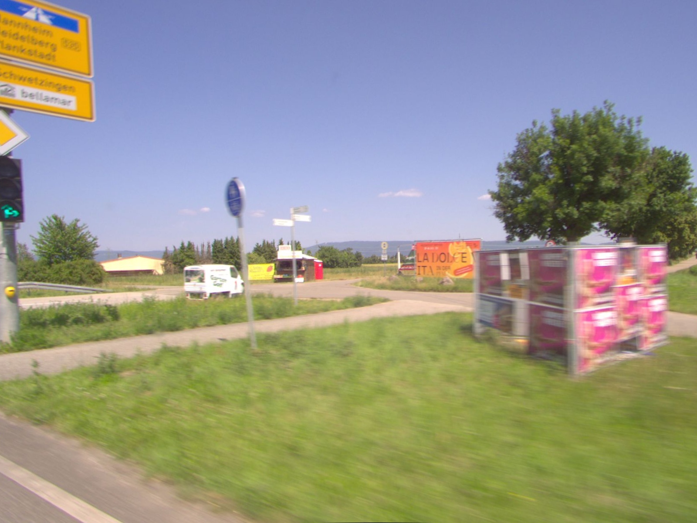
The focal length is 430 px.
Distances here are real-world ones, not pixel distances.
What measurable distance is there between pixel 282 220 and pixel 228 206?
275 inches

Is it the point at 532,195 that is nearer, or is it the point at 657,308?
the point at 657,308

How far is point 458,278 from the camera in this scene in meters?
28.3

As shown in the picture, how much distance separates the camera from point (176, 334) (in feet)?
31.6

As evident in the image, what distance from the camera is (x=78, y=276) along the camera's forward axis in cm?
3560

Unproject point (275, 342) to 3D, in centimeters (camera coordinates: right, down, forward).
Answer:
(-132, 143, 789)

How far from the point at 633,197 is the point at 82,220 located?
4262 cm

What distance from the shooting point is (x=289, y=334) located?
28.4ft

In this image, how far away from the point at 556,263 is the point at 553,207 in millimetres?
22869

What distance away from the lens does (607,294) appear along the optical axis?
624 centimetres

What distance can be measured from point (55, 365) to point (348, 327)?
5.24 m

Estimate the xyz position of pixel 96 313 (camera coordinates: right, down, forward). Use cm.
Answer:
(-724, 145, 1278)

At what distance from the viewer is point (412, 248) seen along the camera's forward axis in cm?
3406

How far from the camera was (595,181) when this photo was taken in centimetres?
2638

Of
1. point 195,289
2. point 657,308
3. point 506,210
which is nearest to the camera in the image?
point 657,308

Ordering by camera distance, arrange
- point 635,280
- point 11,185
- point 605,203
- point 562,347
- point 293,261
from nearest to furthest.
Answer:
point 562,347
point 635,280
point 11,185
point 605,203
point 293,261

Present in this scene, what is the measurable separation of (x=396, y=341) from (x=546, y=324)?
8.58ft

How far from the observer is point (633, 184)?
26837mm

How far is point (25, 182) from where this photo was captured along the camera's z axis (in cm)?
823

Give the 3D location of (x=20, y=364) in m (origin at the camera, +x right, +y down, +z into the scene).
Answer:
(-5.11, 1.55, 6.99)

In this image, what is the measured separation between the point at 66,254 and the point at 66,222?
2733 millimetres

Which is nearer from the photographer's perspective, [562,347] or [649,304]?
[562,347]
